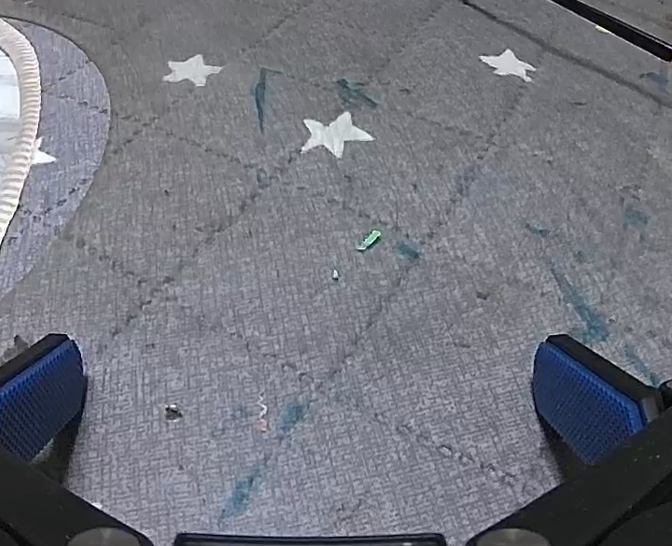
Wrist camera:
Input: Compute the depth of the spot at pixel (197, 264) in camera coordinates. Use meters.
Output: 0.184
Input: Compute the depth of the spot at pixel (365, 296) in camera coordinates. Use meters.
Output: 0.178
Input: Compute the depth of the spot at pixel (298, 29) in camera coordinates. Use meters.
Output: 0.284
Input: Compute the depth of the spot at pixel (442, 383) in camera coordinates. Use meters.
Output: 0.160
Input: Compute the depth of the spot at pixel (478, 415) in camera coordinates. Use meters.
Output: 0.153
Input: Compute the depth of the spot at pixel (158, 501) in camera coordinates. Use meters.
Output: 0.136
